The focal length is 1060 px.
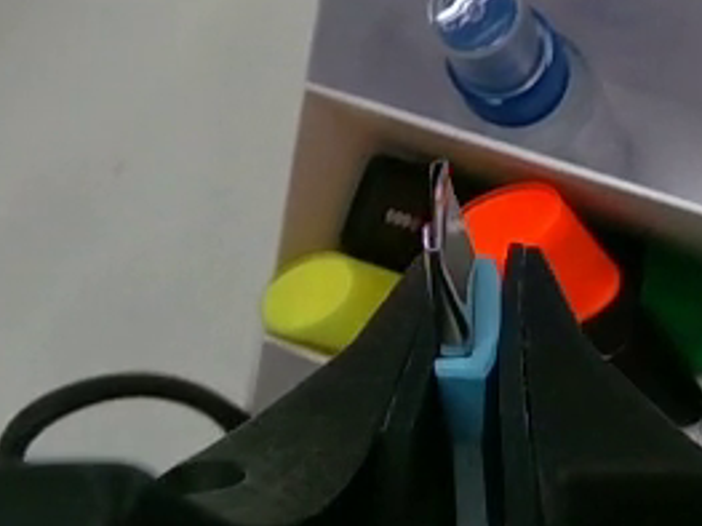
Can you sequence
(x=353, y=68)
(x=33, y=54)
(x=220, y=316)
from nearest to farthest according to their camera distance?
(x=353, y=68), (x=220, y=316), (x=33, y=54)

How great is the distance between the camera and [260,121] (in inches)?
13.24

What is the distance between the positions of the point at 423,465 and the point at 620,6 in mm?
142

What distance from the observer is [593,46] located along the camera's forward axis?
0.718ft

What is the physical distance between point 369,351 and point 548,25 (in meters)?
0.11

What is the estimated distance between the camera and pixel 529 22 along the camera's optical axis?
0.593ft

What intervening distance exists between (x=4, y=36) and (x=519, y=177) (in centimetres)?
23.2

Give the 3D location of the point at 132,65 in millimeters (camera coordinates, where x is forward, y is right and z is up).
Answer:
(354, -71, 65)

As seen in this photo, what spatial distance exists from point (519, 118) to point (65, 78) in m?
0.20

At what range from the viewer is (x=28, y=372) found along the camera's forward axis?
1.158ft

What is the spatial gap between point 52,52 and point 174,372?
117 millimetres

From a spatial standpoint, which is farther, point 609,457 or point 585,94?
point 585,94

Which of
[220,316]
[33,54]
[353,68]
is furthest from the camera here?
[33,54]

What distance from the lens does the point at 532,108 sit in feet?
0.66

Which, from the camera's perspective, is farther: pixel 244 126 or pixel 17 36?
pixel 17 36

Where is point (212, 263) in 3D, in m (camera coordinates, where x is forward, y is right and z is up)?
(0.336, -0.041, 0.001)

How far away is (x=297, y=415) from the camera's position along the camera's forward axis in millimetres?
92

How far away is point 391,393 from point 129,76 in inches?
10.99

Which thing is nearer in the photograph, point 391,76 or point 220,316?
point 391,76

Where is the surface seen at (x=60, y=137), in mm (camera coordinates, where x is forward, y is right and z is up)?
(360, -93, 42)

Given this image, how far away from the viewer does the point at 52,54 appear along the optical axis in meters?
0.36

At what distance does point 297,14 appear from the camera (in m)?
0.34

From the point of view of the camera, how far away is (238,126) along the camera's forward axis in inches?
13.33
